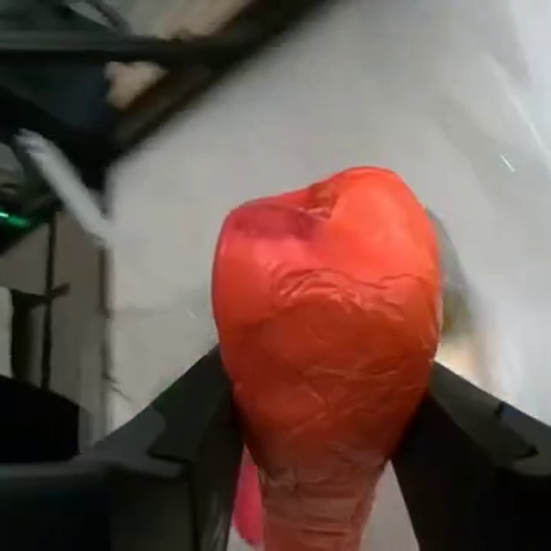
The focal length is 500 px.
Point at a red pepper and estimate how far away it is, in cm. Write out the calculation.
Location: (328, 329)
Edge pixels: (221, 358), (433, 358)
Size in the image = 433 - 221 = 212 px
True size ~ 3.3 cm
Distance from the camera = focal length * true size / size in the image = 500 * 3.3 / 212 = 7.8 cm
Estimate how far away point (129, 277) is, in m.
0.52
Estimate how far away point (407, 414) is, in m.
0.08
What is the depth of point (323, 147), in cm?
40.4
